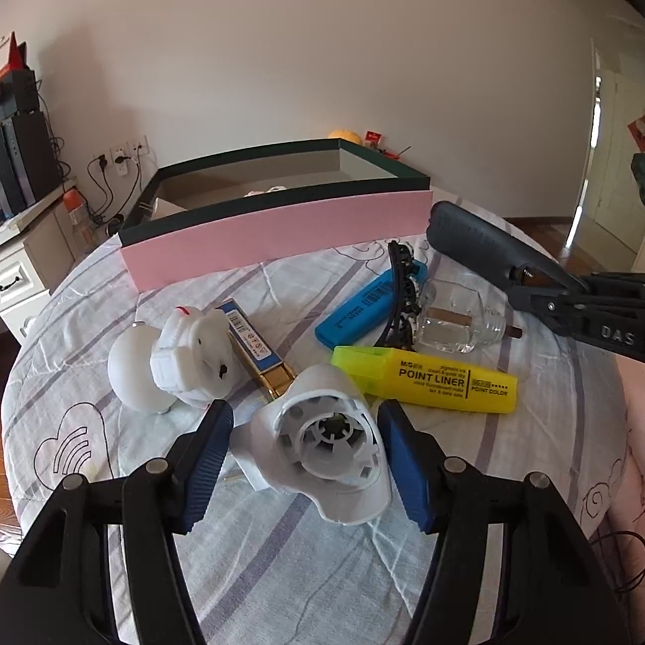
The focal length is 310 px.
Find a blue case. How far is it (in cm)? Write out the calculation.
Position in the image: (368, 307)
Endpoints: (350, 298), (373, 328)
Apparent size = √((373 − 350)² + (328 − 298)²) = 38 px
Actual size ≈ 2.4 cm
Distance = focal length × actual size / apparent size = 310 × 2.4 / 38 = 19.6 cm
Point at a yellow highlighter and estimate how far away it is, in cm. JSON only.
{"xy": [388, 372], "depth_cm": 14.6}
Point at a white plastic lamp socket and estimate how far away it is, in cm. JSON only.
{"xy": [313, 442], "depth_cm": 10.4}
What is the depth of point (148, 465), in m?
0.071
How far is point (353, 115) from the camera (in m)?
1.178
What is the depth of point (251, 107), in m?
1.050
